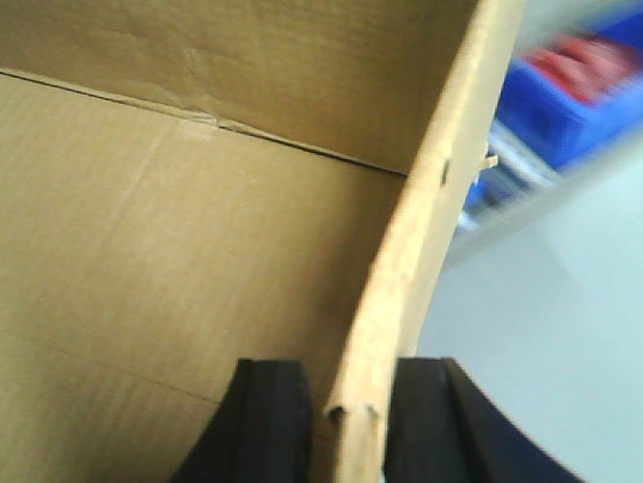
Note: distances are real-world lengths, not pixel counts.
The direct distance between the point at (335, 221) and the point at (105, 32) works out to 0.16 meters.
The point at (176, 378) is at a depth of 0.29 meters.
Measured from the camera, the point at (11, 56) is 0.37 meters away.
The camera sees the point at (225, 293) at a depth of 0.31 meters.
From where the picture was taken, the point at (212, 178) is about 0.34 meters away.
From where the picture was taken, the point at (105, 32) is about 0.32 meters away.
